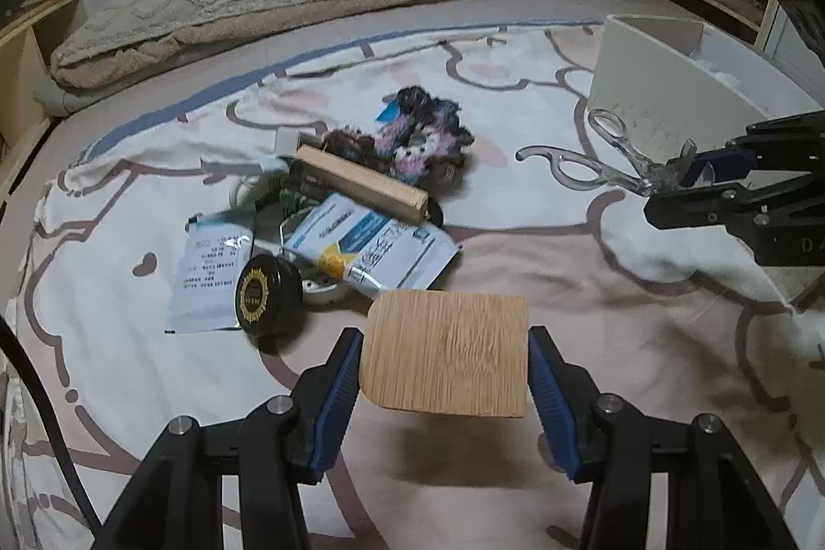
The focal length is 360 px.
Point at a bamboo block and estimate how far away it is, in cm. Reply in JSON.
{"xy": [375, 190], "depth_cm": 21.3}
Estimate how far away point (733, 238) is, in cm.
23.7
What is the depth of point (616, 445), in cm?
6.0
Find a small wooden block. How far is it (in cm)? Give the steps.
Position in the image: (436, 351)
Opposite edges: (363, 347), (526, 358)
Size in the image = √((526 − 363)² + (358 − 347)²) = 163 px
Real size ≈ 5.3 cm
Distance = focal length × real size ÷ size in the image = 360 × 5.3 ÷ 163 = 11.7 cm
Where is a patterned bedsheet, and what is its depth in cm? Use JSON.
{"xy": [426, 505], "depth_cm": 13.5}
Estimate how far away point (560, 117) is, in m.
0.333
